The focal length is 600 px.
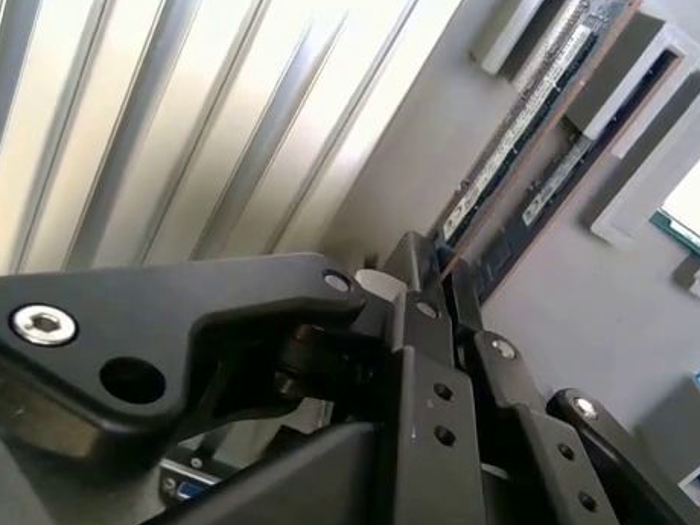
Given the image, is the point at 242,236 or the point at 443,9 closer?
the point at 443,9

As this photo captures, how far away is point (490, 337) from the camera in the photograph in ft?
0.442

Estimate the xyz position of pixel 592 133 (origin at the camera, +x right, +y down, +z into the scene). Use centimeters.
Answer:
(7.0, -3.7, 17.0)

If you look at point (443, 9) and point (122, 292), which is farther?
point (443, 9)

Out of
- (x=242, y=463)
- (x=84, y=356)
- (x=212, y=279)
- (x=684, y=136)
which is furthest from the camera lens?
(x=242, y=463)

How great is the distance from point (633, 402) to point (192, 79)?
0.699 ft

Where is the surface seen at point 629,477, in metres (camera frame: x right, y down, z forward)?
(0.048, 0.037, 0.098)

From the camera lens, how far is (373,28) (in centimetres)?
18.9

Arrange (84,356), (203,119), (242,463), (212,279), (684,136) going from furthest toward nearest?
(242,463), (203,119), (684,136), (212,279), (84,356)

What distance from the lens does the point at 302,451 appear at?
0.077 meters

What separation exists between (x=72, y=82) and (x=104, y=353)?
162mm

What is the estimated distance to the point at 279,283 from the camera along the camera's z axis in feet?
0.339

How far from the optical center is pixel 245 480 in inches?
2.74

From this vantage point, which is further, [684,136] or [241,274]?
[684,136]

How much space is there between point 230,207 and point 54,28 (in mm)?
76

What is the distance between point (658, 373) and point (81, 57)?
0.242m

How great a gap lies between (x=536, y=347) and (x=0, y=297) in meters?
0.202

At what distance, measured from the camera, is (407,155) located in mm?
203

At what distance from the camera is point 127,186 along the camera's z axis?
8.62 inches

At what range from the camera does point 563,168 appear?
186 mm

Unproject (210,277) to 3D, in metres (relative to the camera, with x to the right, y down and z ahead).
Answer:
(-0.021, 0.002, 0.094)

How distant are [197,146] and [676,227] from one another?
16.7 cm

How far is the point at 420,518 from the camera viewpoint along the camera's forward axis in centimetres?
6.5
